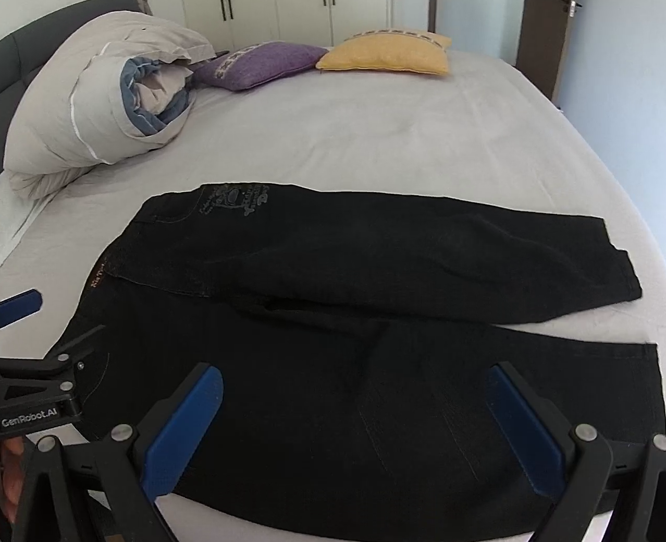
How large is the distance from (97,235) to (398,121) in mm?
614

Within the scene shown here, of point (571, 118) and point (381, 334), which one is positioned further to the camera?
point (571, 118)

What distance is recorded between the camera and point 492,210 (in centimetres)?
39.4

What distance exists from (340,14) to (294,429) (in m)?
2.439

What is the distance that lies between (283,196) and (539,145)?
0.500 metres

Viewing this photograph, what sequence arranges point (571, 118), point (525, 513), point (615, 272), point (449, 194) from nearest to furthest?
1. point (525, 513)
2. point (615, 272)
3. point (449, 194)
4. point (571, 118)

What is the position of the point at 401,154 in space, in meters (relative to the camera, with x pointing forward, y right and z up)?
(0.497, 0.112, 0.193)

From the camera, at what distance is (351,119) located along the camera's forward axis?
595mm

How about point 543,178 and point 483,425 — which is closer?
point 483,425

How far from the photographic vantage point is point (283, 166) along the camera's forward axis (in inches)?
20.11

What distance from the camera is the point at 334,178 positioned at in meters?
0.474

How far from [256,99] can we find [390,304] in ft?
2.302

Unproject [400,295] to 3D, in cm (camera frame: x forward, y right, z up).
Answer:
(33.2, 7.1, -2.6)

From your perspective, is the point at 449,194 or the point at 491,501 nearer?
the point at 491,501

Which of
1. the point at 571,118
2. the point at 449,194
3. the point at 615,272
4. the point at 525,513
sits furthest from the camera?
the point at 571,118

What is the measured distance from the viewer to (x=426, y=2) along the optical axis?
1.857m

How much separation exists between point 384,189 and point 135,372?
0.399m

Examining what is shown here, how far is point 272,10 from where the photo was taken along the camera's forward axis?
1.698 m

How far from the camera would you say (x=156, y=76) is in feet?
2.060

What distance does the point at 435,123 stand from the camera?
1.837 ft

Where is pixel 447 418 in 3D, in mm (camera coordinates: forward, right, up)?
(233, 94, -122)

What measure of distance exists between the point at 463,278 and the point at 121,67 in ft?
2.472

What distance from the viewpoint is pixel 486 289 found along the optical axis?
32.1 cm
